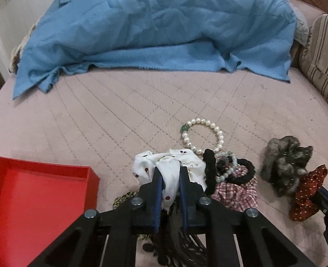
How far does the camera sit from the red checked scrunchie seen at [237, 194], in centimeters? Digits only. 14.9
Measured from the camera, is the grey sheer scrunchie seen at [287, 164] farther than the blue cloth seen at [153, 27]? nope
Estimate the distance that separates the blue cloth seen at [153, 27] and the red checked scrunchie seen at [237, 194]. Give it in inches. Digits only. 15.5
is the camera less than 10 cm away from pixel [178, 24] nope
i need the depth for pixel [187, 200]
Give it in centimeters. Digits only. 7.7
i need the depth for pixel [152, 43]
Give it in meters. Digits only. 0.357
